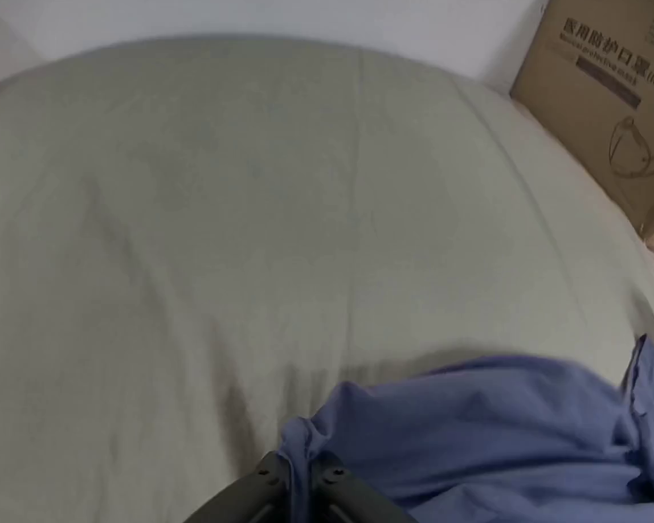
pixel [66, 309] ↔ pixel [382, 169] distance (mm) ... 275
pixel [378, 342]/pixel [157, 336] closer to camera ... pixel [157, 336]
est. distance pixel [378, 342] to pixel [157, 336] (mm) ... 121
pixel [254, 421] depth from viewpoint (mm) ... 135
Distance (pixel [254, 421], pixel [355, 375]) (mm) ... 57
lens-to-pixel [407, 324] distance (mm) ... 188
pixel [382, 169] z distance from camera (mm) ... 296
